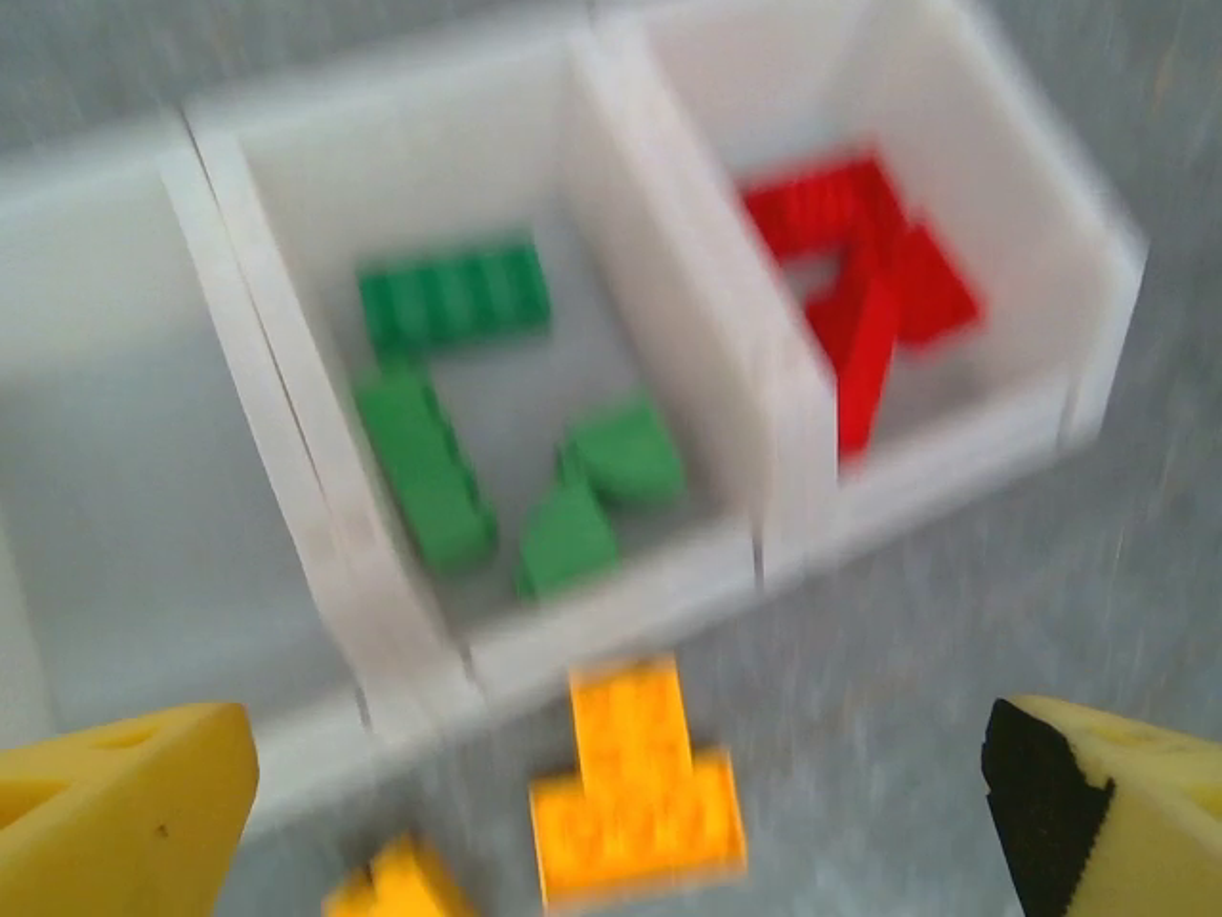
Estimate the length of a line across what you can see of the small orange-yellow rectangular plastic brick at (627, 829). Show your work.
Physical size ≈ 6.3 cm
Opposite edges: (538, 845), (737, 810)
Apparent size = √((737 − 538)² + (845 − 810)²) = 202 px
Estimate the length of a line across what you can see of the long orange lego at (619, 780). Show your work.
Physical size ≈ 6.3 cm
Opposite edges: (531, 797), (730, 761)
Apparent size = √((730 − 531)² + (797 − 761)²) = 202 px
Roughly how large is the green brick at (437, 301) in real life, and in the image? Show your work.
Physical size ≈ 6.2 cm
Opposite edges: (365, 316), (545, 280)
Apparent size = √((545 − 365)² + (316 − 280)²) = 184 px
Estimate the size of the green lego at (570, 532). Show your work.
Physical size ≈ 2.7 cm
Opposite edges: (522, 553), (604, 518)
Apparent size = √((604 − 522)² + (553 − 518)²) = 89 px
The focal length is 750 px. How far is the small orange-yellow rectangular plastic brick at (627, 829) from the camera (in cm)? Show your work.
Distance = focal length × physical size / apparent size = 750 × 6.3 / 202 = 23.4 cm
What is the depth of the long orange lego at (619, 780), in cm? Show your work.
Distance = focal length × physical size / apparent size = 750 × 6.3 / 202 = 23.4 cm
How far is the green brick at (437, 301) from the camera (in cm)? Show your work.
Distance = focal length × physical size / apparent size = 750 × 6.2 / 184 = 25.3 cm
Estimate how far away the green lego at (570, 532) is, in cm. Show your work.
Distance = focal length × physical size / apparent size = 750 × 2.7 / 89 = 22.8 cm
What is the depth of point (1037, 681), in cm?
26.6
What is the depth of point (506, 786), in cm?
24.1
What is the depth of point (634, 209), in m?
0.228
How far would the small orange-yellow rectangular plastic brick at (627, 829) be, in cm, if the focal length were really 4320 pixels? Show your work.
Distance = focal length × physical size / apparent size = 4320 × 6.3 / 202 = 134.7 cm
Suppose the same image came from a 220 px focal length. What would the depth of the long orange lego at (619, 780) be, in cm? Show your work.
Distance = focal length × physical size / apparent size = 220 × 6.3 / 202 = 6.9 cm
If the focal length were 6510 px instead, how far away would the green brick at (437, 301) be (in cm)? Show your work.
Distance = focal length × physical size / apparent size = 6510 × 6.2 / 184 = 219.4 cm
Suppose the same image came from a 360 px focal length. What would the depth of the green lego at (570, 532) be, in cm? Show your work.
Distance = focal length × physical size / apparent size = 360 × 2.7 / 89 = 10.9 cm
